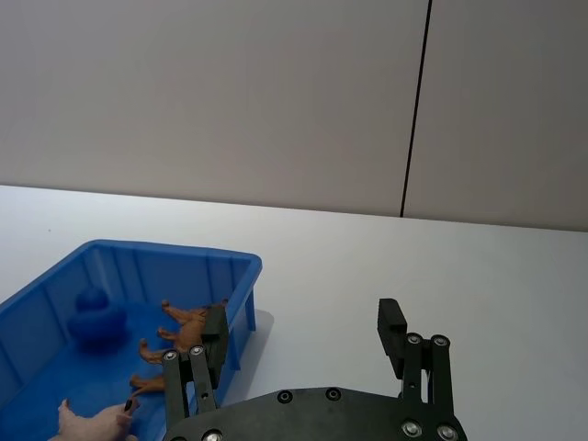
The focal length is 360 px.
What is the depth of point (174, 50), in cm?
51.5
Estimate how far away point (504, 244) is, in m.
0.47
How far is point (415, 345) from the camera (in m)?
0.14
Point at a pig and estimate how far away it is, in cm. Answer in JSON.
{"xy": [108, 424], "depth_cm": 23.3}
